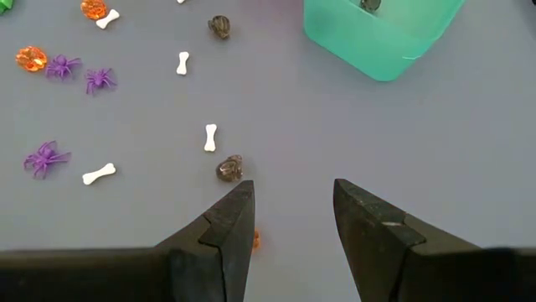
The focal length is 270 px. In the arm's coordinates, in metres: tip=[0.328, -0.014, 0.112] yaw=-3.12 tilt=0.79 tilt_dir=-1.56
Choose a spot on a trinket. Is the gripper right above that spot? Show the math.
Trinket: pixel (229, 168)
Where the gripper would land: (278, 235)
Gap right in the image ≈ -0.039 m
Gap up in the image ≈ 0.050 m
Image right, in the arm's axes = (cos(yaw), sin(yaw)) = (cos(-3.12), sin(-3.12)) = (-1.000, -0.022)
Image up, in the arm's axes = (-sin(yaw), cos(yaw)) = (0.022, -1.000)
Move = gap right × image right + gap up × image up = -0.039 × (-1.000, -0.022) + 0.050 × (0.022, -1.000) = (0.040, -0.049) m
New position = tip + move = (0.328, -0.014) + (0.040, -0.049) = (0.368, -0.063) m
Length of the move = √(0.040² + (-0.049)²) = 0.063 m
Lined up (within 0.02 m)? 0.063 ≥ 0.02, so no
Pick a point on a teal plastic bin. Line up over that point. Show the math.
Teal plastic bin: pixel (382, 40)
Where the gripper would land: (278, 235)
Gap right in the image ≈ 0.085 m
Gap up in the image ≈ 0.148 m
Image right, in the arm's axes = (cos(yaw), sin(yaw)) = (cos(-3.12), sin(-3.12)) = (-1.000, -0.022)
Image up, in the arm's axes = (-sin(yaw), cos(yaw)) = (0.022, -1.000)
Move = gap right × image right + gap up × image up = 0.085 × (-1.000, -0.022) + 0.148 × (0.022, -1.000) = (-0.082, -0.150) m
New position = tip + move = (0.328, -0.014) + (-0.082, -0.150) = (0.246, -0.164) m
Length of the move = √((-0.082)² + (-0.150)²) = 0.171 m
Already lined up (within 0.02 m)? 0.171 ≥ 0.02, so no
